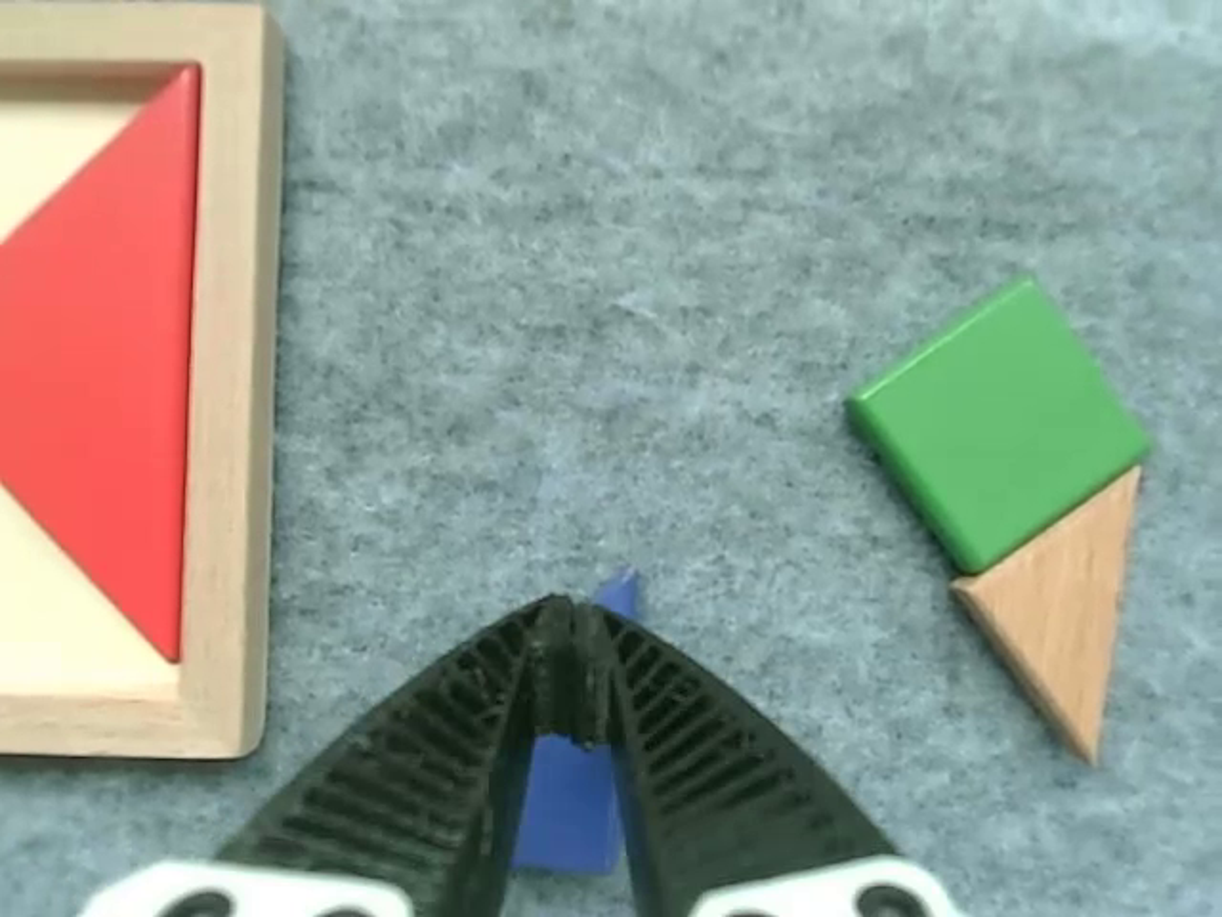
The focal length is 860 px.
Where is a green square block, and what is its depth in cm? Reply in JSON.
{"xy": [999, 425], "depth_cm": 13.6}
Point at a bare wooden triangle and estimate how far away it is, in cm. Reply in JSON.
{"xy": [1045, 602], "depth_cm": 13.6}
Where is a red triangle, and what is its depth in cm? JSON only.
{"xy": [96, 272], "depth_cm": 13.5}
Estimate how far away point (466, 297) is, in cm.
14.5
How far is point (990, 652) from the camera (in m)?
0.143
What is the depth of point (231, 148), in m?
0.136
